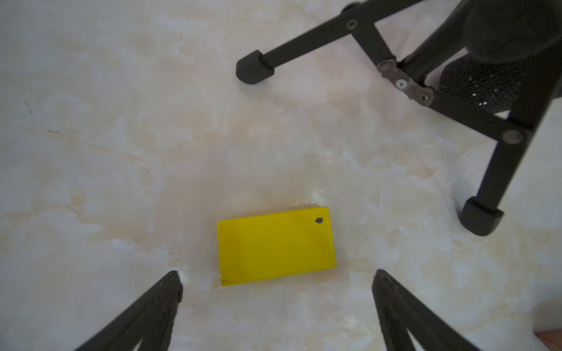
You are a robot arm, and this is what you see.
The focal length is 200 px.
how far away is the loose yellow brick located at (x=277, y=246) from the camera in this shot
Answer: The camera is separated from the loose yellow brick located at (x=277, y=246) by 10.2 cm.
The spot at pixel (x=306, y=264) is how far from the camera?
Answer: In this image, the depth of the spot at pixel (x=306, y=264) is roughly 10.3 cm.
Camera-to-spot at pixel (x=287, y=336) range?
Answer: Along the camera's viewing axis, the spot at pixel (x=287, y=336) is 11.1 cm out.
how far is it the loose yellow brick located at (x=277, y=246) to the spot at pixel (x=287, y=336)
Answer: The Euclidean distance from the loose yellow brick located at (x=277, y=246) to the spot at pixel (x=287, y=336) measures 5.1 cm.
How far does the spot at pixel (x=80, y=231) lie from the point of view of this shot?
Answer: The spot at pixel (x=80, y=231) appears at a camera distance of 10.9 cm.
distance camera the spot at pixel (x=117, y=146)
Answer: The estimated depth of the spot at pixel (x=117, y=146) from the camera is 11.6 cm.
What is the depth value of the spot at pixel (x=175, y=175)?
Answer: The distance from the camera to the spot at pixel (x=175, y=175) is 11.6 cm.
